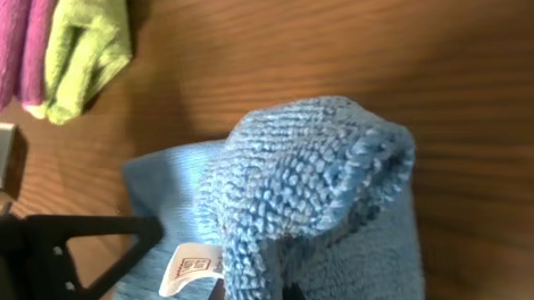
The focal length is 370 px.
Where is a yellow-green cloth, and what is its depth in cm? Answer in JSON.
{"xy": [89, 44], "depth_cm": 30.0}
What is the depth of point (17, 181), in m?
0.229
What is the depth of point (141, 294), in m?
0.241
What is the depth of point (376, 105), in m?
0.162
